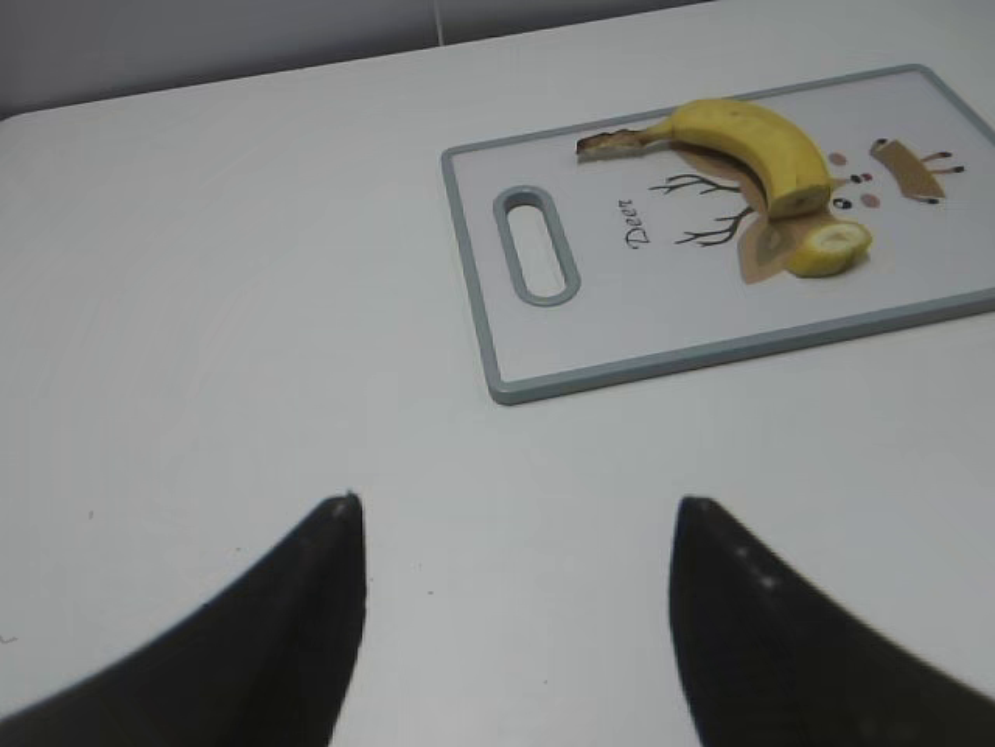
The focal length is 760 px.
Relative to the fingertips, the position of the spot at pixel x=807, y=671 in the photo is lower.
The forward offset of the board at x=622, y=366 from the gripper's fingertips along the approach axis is 28 cm.
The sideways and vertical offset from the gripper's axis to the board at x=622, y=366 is 6 cm to the right and 8 cm down.
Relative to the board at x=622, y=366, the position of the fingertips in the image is lower.
